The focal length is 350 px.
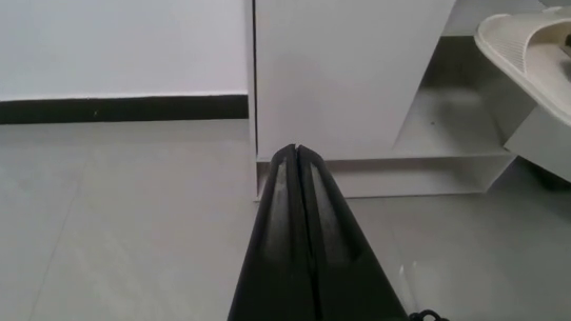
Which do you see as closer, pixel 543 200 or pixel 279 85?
pixel 279 85

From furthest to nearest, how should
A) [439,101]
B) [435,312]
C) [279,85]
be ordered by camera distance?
[439,101]
[435,312]
[279,85]

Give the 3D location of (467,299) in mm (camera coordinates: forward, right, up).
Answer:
(673, 354, -272)

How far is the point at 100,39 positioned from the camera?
0.74 meters

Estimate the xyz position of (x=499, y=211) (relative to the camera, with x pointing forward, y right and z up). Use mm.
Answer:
(812, 496, -118)

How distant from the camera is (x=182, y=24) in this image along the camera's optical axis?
739 millimetres

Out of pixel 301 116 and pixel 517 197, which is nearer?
pixel 301 116

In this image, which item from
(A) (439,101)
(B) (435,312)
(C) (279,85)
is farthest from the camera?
(A) (439,101)

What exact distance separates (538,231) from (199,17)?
2.914 feet

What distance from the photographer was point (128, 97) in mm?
846

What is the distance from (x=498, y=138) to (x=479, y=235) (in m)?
0.21

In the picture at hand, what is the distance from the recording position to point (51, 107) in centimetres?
83.4

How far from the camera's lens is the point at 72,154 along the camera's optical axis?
816 millimetres

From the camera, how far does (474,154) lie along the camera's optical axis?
704 mm

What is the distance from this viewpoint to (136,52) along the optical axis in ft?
2.53

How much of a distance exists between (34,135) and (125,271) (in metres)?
0.47

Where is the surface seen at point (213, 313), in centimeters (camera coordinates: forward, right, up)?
(62.1, -13.6, -28.5)

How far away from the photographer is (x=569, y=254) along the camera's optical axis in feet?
2.47

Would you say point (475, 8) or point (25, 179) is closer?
point (475, 8)

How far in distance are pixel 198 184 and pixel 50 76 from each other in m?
0.44

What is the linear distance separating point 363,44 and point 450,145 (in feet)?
1.13

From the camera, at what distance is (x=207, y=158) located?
83.4 centimetres

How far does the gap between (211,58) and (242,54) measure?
76 millimetres
